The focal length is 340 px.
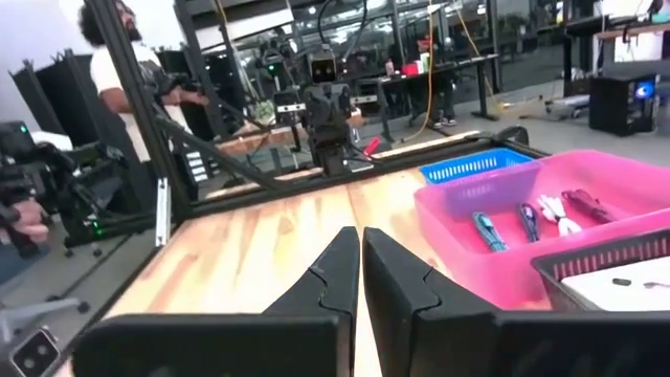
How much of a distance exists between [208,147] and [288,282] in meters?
0.406

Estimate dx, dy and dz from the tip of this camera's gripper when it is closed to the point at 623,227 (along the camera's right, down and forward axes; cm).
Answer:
(24.4, 1.7, 18.6)

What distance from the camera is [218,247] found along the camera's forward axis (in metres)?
0.597

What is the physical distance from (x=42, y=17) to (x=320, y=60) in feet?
13.150

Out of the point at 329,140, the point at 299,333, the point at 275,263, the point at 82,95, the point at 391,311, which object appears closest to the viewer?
the point at 299,333

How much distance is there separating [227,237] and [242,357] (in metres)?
0.629

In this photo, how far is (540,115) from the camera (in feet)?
13.236

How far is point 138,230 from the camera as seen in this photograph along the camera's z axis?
0.784 m

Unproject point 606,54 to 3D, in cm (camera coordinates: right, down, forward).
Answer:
(273.4, -132.7, 337.3)

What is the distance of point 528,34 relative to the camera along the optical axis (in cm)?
448.7

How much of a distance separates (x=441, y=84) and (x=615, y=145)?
2253 mm

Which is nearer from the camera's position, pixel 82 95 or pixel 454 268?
pixel 454 268

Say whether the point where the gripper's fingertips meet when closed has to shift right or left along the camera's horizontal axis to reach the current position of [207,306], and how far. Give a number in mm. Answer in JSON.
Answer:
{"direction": "left", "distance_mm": 172}

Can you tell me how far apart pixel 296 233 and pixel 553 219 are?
0.374 m

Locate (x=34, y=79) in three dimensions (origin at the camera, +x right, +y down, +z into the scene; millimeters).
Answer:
(-2240, -811, 2522)

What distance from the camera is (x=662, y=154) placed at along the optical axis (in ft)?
7.968

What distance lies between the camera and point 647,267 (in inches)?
11.15

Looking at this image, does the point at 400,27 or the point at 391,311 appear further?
the point at 400,27

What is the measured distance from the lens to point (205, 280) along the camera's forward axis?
19.64 inches

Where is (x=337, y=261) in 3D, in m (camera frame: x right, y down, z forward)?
(0.001, 0.017, 0.080)

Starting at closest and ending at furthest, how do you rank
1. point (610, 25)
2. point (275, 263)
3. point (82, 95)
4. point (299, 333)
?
point (299, 333) → point (275, 263) → point (82, 95) → point (610, 25)

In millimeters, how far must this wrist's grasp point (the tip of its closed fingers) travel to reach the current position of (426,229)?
359

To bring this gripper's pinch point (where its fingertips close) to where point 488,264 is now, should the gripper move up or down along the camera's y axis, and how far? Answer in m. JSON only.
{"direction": "down", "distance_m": 0.049}

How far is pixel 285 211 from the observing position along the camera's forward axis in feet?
2.252

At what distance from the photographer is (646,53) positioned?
10.214 ft

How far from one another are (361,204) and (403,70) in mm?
4091

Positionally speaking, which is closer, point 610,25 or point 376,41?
point 610,25
